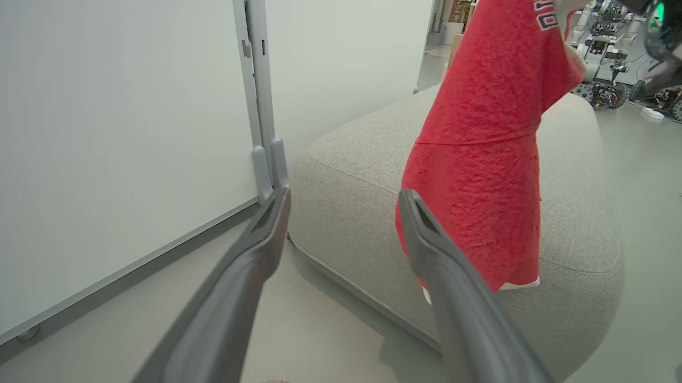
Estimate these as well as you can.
**Camera distance of point [330, 377]? Answer in a sentence.**
That's 19.7 inches.

**Identify whichever of point [266, 102] and point [333, 154] lies farther from the camera. Tell me briefly.**
Farther: point [266, 102]

**What's the distance to point [83, 366] from the camera position? Answer in a sentence.**
It's roughly 18.7 inches from the lens.

**Find the distance between point [371, 311] and the camera. Tell me briefly.**
24.1 inches, roughly.

**How far is point [330, 377] located from point [426, 15]? Answer in a sentence.**
They're about 55.4 inches apart.

**Can you estimate how far point [83, 366] is from point [266, 102]? Answer in a sentence.**
The distance is about 26.7 inches.

**Find the real distance, not the image one, between point [371, 311] and point [620, 65]. Tell me briefly.**
approx 105.4 inches

